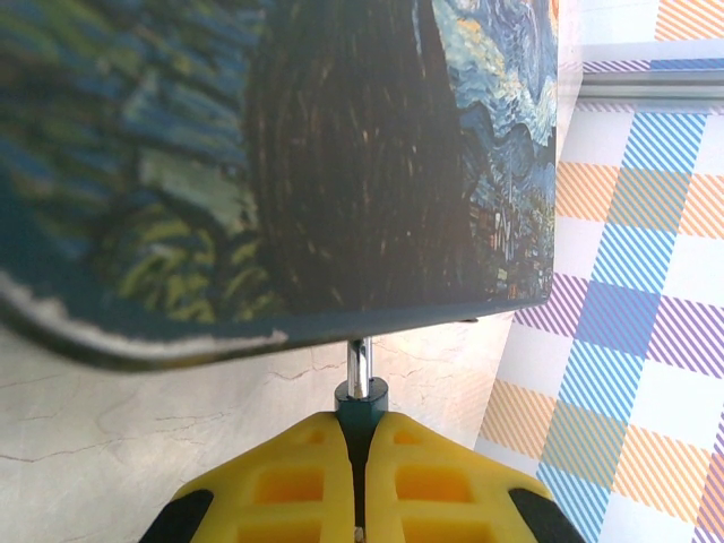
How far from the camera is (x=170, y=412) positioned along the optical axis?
0.494 feet

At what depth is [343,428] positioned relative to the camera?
0.276 feet

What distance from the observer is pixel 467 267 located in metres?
0.10

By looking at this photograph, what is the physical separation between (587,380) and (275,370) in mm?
551

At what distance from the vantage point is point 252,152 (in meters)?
0.06

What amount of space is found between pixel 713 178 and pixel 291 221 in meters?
0.74

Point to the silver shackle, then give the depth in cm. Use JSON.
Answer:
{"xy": [359, 364], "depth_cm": 8.9}

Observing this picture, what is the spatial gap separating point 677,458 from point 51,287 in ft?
2.28

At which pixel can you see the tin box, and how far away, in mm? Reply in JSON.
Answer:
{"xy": [339, 170], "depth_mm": 67}

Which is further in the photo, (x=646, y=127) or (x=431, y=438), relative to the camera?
(x=646, y=127)

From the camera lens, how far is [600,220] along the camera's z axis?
64.8 centimetres

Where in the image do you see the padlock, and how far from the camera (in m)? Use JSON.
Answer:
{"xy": [362, 405], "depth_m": 0.085}

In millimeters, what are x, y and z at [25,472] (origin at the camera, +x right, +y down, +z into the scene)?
(-87, 52, 115)

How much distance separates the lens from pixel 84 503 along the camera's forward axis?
13.1 centimetres

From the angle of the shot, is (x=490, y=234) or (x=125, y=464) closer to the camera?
(x=490, y=234)

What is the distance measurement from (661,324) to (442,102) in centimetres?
63.5

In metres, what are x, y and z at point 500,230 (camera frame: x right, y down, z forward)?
(0.036, -0.011, 0.109)

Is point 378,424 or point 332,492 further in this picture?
point 378,424

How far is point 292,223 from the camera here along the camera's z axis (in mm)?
61

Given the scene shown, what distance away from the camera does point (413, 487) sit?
70 millimetres
